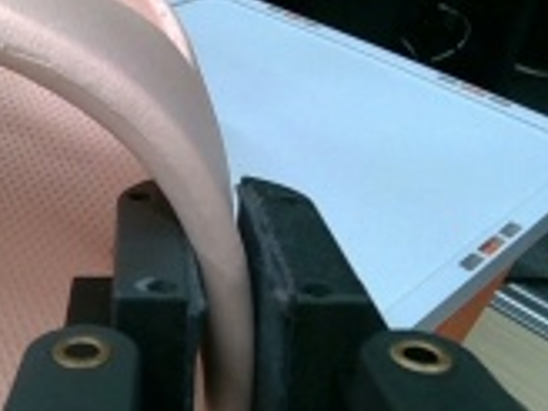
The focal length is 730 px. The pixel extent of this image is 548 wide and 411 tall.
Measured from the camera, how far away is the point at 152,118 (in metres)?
0.08

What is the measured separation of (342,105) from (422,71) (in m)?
0.06

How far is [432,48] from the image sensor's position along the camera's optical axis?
1.89m

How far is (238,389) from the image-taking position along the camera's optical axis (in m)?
0.09

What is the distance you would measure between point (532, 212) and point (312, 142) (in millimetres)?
87

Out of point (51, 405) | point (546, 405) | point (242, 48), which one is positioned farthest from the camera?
point (546, 405)

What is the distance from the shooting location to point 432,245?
0.26 metres

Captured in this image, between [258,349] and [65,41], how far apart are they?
0.04 metres

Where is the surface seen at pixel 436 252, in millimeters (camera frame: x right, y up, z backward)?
(53, -16, -261)

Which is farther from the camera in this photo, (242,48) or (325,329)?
(242,48)

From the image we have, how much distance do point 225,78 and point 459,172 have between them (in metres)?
0.12

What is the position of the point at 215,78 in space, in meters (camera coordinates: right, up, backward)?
(-0.029, 0.062, -0.351)

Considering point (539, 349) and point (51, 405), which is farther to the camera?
point (539, 349)

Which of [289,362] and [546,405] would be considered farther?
[546,405]

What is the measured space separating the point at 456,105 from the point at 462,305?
125 millimetres

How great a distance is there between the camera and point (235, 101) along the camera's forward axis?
1.099ft

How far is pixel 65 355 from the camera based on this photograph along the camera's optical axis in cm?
6.7

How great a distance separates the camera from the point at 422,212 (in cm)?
28.0

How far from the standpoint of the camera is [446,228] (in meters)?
0.27

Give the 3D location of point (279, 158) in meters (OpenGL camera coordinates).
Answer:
(0.001, 0.019, -0.299)

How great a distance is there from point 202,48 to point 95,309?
30.6 cm

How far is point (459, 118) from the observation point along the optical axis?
34.0cm

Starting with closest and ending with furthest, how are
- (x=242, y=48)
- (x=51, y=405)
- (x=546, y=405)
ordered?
(x=51, y=405)
(x=242, y=48)
(x=546, y=405)
